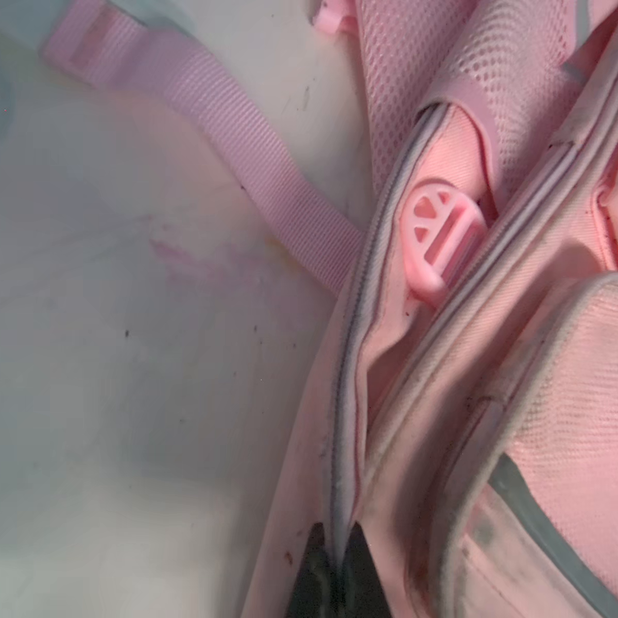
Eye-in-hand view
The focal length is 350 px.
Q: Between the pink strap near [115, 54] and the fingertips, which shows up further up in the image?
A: the pink strap near [115, 54]
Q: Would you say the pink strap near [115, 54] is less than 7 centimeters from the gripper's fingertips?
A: no
